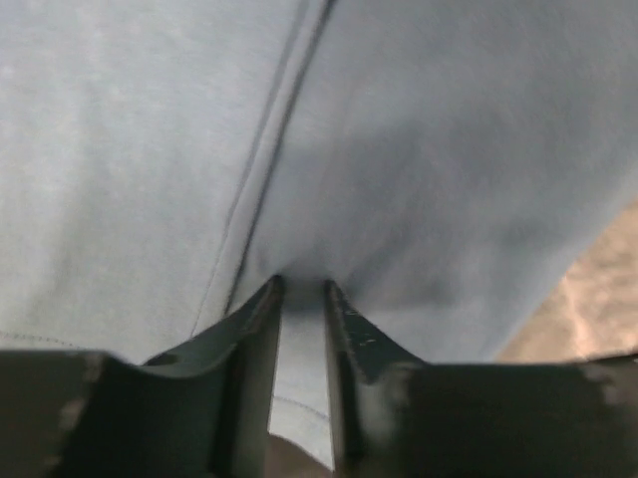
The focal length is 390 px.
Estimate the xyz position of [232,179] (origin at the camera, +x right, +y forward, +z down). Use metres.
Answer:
(-0.028, 0.129, -0.020)

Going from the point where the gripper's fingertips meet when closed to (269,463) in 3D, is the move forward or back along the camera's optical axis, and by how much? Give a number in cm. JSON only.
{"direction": "forward", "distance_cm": 5.8}

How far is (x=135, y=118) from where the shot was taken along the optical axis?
11.8 centimetres

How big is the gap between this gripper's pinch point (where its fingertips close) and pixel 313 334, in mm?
25

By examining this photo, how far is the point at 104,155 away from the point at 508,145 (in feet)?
0.426

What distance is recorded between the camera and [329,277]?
0.485ft

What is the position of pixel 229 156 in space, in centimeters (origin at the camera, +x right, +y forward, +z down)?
(-2.8, 12.5, -2.7)

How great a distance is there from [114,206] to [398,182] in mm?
97

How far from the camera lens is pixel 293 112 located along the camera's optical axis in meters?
0.118

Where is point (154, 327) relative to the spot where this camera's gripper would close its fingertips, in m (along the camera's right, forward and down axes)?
(-0.062, 0.012, 0.018)

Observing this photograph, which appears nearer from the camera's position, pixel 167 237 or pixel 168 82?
pixel 168 82

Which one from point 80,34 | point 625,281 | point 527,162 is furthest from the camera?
point 625,281

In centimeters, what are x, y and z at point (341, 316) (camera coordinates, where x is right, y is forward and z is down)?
(0.7, 11.0, 2.1)

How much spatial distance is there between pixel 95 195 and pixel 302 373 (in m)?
0.110

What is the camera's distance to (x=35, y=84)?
113 millimetres

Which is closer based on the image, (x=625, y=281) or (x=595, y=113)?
(x=595, y=113)

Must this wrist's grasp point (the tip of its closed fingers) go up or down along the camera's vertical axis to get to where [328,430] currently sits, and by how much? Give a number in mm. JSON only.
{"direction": "down", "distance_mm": 76}

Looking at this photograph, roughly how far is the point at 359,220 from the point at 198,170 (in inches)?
2.22

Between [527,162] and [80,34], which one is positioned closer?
[80,34]

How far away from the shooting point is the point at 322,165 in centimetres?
12.7

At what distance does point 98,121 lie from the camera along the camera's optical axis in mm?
119

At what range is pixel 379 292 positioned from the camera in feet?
0.492

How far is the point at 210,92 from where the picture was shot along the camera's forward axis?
0.115 metres

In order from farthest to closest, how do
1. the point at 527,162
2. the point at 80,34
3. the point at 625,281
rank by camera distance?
1. the point at 625,281
2. the point at 527,162
3. the point at 80,34

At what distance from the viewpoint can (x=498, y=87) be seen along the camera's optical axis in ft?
0.379

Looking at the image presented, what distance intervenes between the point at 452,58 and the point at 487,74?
0.040 ft

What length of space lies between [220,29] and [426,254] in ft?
0.322
